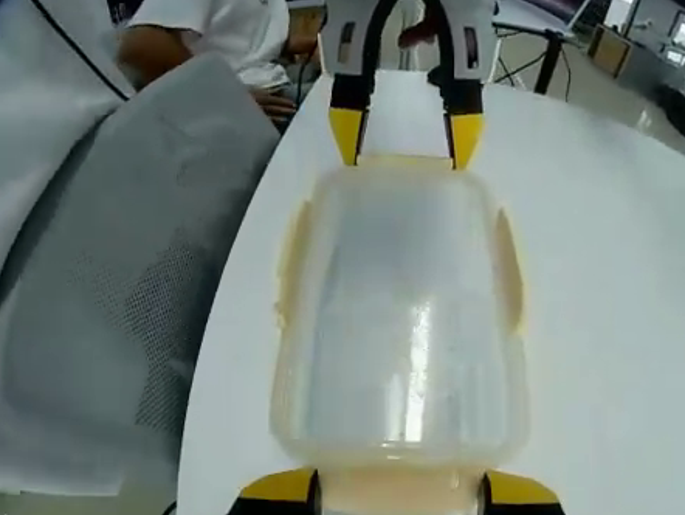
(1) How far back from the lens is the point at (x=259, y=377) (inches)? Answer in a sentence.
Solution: Looking through the camera, the point at (x=259, y=377) is about 9.5 in away.
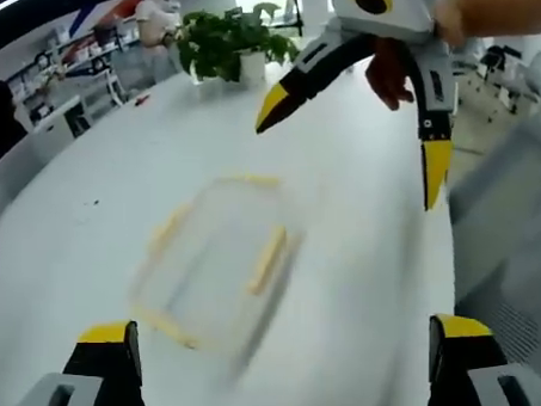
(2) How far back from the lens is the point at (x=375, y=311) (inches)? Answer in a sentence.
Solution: Looking through the camera, the point at (x=375, y=311) is about 8.6 in away.
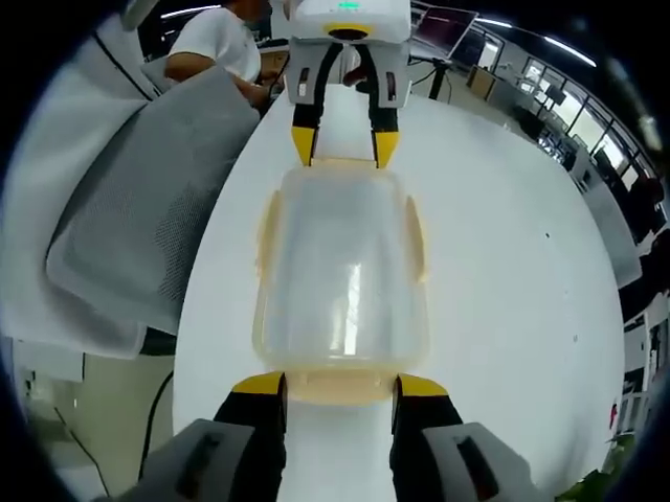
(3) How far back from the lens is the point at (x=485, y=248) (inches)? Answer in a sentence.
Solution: Looking through the camera, the point at (x=485, y=248) is about 10.2 in away.
